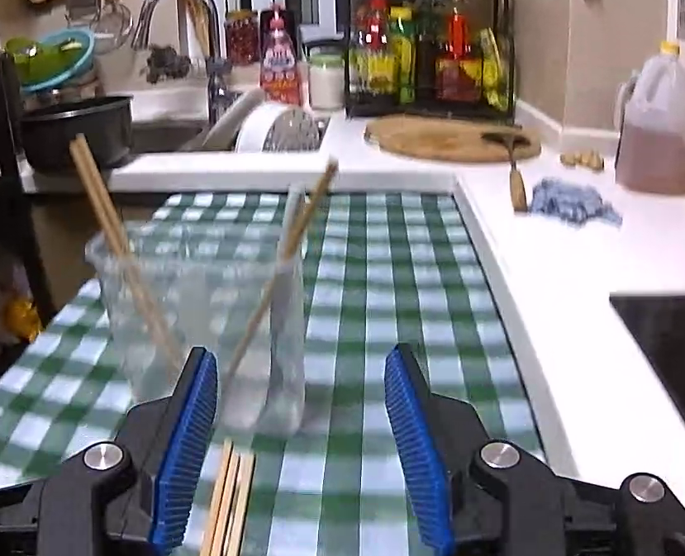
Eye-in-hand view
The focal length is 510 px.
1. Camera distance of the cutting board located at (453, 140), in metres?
Somewhere near 0.902 metres.
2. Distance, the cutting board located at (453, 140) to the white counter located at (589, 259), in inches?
That's roughly 17.9 inches.
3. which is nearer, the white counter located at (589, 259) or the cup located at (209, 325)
The cup, I think.
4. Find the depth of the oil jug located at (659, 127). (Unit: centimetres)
About 65.8 centimetres from the camera.
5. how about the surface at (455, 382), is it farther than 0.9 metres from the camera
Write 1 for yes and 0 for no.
0
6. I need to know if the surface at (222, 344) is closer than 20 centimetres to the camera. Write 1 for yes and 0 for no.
0
